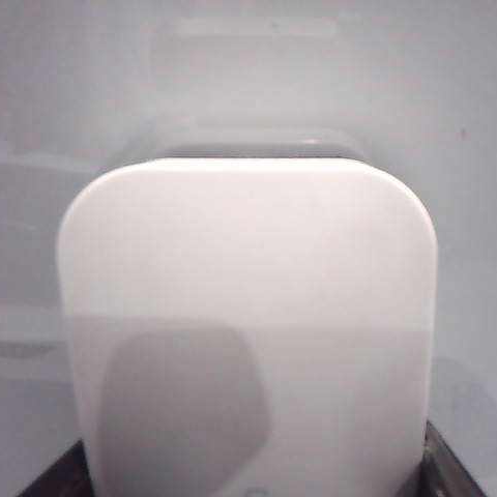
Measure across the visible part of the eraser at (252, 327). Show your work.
Real size ≈ 5.8 cm
Edges: (64, 327), (433, 327)
Apparent size = 433 - 64 = 369 px
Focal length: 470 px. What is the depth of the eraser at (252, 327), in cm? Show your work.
Depth = focal length × real size / apparent size = 470 × 5.8 / 369 = 7.4 cm
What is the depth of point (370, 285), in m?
0.073
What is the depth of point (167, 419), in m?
0.077
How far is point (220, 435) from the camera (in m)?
0.079
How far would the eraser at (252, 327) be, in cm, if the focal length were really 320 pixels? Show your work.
Depth = focal length × real size / apparent size = 320 × 5.8 / 369 = 5.0 cm
